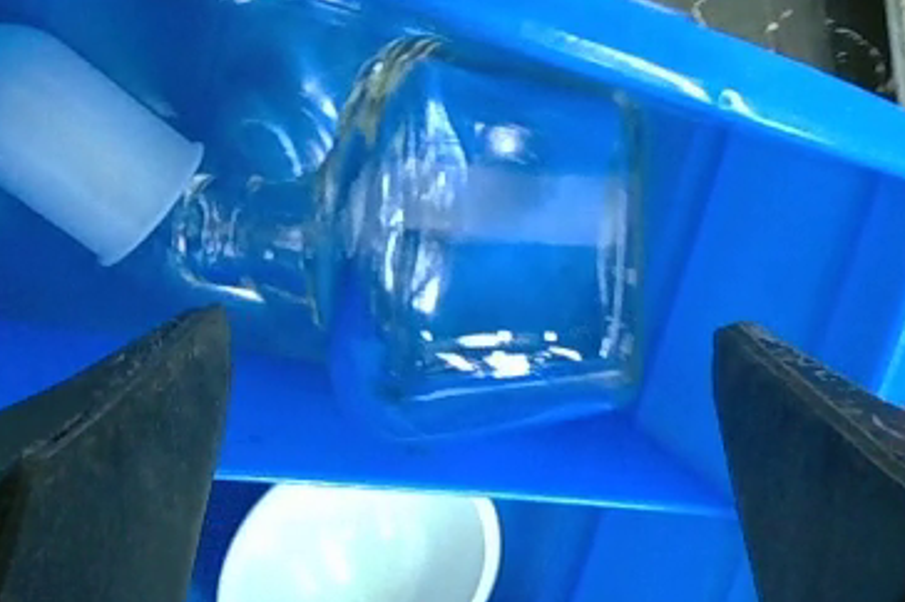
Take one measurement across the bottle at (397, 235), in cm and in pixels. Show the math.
Physical size ≈ 10.2 cm
Edge pixels: (56, 225), (638, 243)
Apparent size = √((638 − 56)² + (243 − 225)²) = 582 px
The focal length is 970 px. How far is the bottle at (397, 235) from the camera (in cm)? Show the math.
Distance from the camera = focal length × physical size / apparent size = 970 × 10.2 / 582 = 17.0 cm
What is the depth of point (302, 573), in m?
0.216
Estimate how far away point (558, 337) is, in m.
0.171
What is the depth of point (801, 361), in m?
0.120
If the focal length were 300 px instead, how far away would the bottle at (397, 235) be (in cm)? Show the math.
Distance from the camera = focal length × physical size / apparent size = 300 × 10.2 / 582 = 5.3 cm
